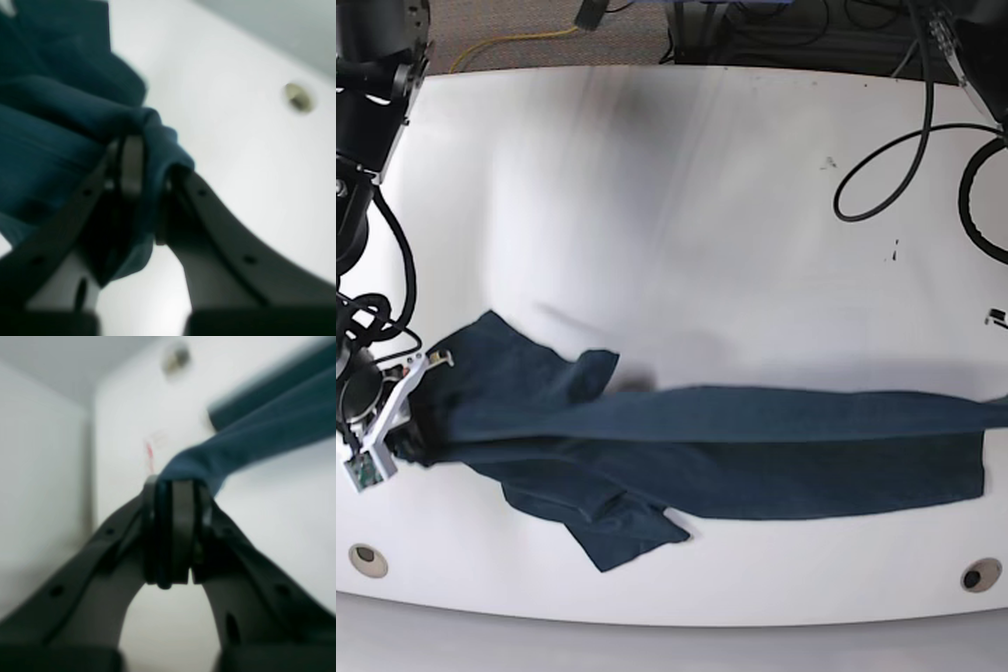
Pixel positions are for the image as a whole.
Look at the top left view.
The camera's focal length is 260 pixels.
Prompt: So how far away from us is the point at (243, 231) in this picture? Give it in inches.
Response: 2.7 in

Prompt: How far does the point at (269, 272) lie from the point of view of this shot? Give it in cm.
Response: 5.6 cm

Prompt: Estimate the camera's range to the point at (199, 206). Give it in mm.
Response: 78 mm

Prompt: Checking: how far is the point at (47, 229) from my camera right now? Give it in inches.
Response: 2.6 in

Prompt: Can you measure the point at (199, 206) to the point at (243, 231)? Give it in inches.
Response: 0.6 in

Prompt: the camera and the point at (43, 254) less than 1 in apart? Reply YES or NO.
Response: NO

